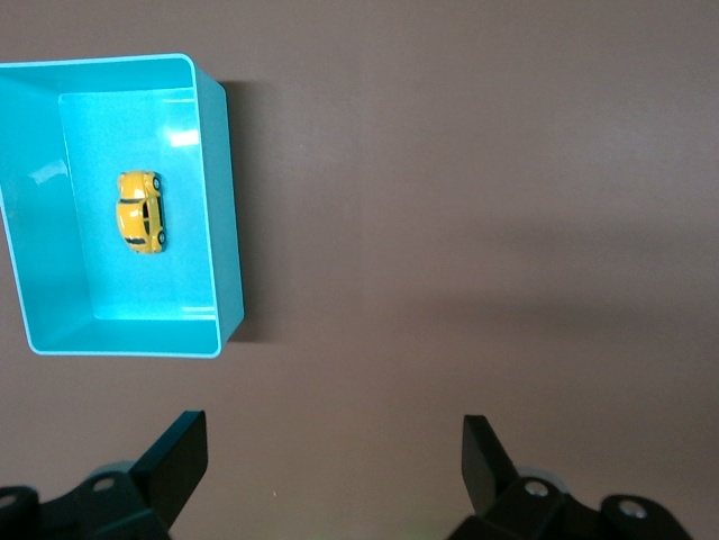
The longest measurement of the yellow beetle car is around 105 mm.
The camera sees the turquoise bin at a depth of 508 mm.
